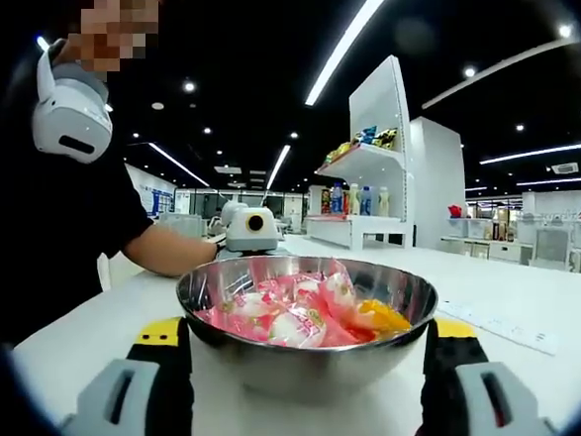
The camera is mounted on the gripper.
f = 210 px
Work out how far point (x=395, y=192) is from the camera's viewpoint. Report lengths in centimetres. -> 107.9 cm or so.
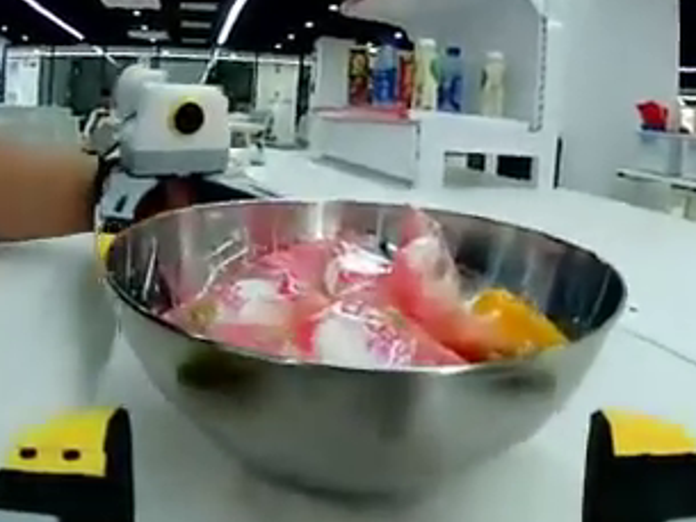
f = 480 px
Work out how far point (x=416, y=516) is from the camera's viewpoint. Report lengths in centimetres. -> 16.6 cm or so.
